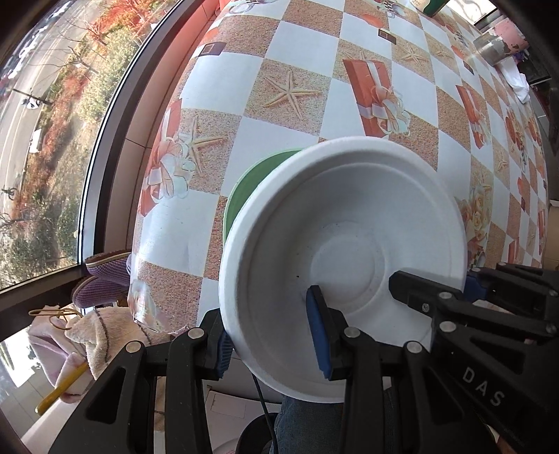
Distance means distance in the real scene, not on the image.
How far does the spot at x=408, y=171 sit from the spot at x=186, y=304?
7.0 inches
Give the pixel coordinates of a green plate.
x=245, y=189
